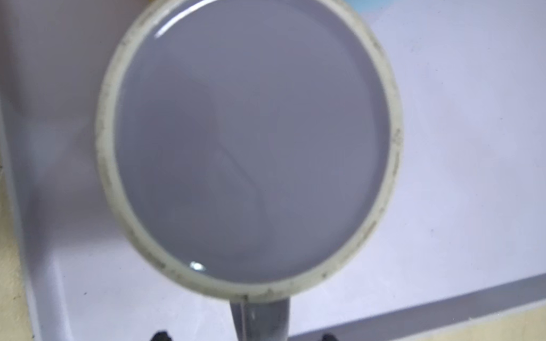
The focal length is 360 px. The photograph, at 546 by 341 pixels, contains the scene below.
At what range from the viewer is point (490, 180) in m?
0.204

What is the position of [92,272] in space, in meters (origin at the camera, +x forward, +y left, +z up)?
(0.160, 0.082, -0.042)

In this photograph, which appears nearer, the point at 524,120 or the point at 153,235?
the point at 153,235

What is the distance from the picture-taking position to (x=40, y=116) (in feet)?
0.486

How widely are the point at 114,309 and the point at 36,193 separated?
5.9 centimetres

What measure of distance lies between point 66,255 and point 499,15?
244 millimetres

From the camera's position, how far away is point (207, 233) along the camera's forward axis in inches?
3.31

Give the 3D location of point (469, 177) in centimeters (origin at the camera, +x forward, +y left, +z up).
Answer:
(20.0, -10.6, -0.3)

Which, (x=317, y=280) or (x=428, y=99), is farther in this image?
(x=428, y=99)

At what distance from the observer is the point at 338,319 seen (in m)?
0.191

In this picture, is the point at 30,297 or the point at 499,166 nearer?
the point at 30,297

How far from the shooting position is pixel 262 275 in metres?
0.088

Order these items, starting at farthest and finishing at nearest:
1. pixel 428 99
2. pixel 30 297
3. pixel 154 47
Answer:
1. pixel 428 99
2. pixel 30 297
3. pixel 154 47

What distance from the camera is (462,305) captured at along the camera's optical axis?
0.662 feet

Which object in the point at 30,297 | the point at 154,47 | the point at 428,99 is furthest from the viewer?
the point at 428,99

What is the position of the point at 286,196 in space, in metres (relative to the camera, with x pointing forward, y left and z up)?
(0.088, -0.003, -0.006)

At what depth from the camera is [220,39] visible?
80 millimetres

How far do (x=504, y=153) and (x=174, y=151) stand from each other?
0.194 meters

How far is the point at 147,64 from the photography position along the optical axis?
77 mm

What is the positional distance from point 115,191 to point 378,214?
6.3 centimetres

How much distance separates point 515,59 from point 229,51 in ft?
0.615

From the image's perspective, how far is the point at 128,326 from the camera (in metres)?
0.166
